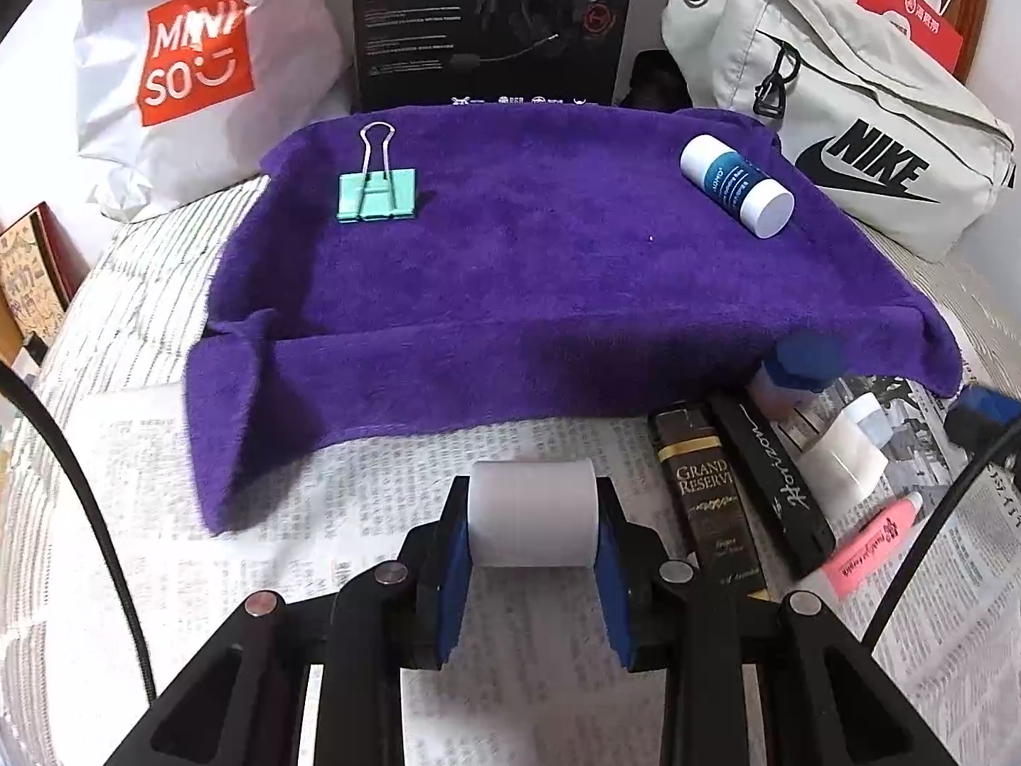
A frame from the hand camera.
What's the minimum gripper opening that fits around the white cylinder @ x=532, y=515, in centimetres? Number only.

3.0

